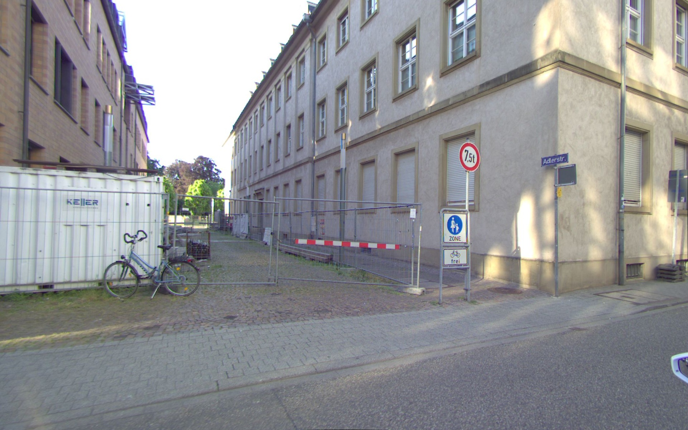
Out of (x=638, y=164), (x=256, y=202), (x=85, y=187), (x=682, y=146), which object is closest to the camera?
(x=85, y=187)

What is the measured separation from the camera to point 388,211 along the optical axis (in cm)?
1390

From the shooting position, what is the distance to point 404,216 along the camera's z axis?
13021mm

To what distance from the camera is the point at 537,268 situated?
820cm

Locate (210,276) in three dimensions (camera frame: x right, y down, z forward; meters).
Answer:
(-3.28, 1.35, 8.48)

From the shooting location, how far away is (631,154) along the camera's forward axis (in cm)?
1000

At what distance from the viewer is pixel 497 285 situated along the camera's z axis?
8.17 meters

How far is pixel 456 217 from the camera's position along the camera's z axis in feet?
23.5

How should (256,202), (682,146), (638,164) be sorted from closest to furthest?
(638,164), (682,146), (256,202)

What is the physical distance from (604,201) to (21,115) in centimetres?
1503

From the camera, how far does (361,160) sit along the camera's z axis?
16277 millimetres

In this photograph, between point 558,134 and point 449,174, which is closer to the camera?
point 558,134

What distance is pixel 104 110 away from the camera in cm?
964

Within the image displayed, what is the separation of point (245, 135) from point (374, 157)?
28.2 m

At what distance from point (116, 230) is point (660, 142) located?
14.6 meters

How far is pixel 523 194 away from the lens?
857 centimetres

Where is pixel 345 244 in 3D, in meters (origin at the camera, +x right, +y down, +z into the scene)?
(-0.03, 0.59, 8.08)

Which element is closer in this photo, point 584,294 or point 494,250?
point 584,294

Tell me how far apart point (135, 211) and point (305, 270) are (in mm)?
4334

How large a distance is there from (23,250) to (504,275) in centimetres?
1043

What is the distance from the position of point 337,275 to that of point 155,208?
4.26 meters

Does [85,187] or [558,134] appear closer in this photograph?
[85,187]

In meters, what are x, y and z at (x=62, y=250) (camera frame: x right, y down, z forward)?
(-5.60, 0.63, 6.95)
